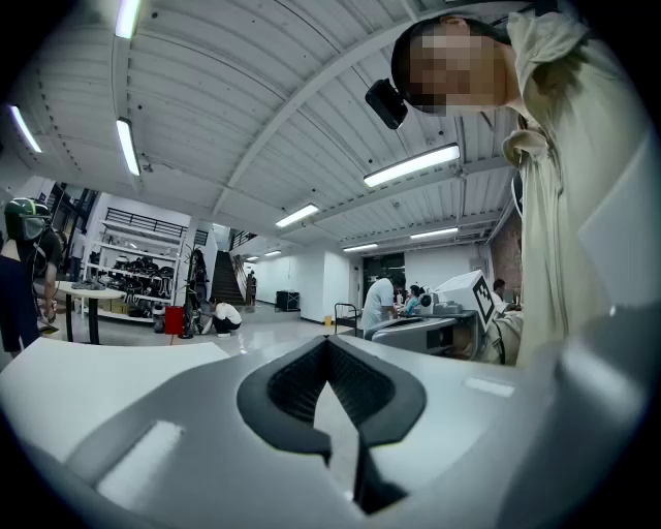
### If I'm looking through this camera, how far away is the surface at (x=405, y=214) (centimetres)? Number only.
314.2

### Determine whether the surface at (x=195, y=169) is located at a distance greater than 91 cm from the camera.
yep

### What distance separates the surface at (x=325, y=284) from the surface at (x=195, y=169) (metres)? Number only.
3.754

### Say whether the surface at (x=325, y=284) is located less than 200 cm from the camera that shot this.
nope

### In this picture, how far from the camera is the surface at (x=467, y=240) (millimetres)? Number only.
3608

